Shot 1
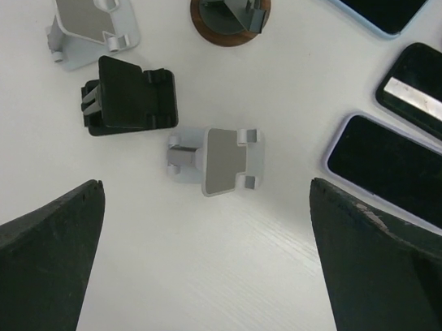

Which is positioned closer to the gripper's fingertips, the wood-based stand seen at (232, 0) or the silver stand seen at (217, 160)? silver stand
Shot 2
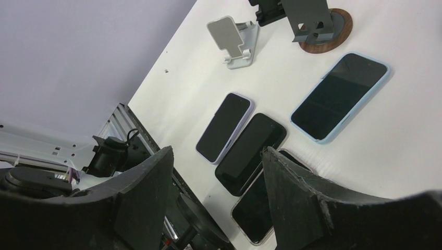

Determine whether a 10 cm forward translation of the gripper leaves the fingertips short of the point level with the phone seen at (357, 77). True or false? True
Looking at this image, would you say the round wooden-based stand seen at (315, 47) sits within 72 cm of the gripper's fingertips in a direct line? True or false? True
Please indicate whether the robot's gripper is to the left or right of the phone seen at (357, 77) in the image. left
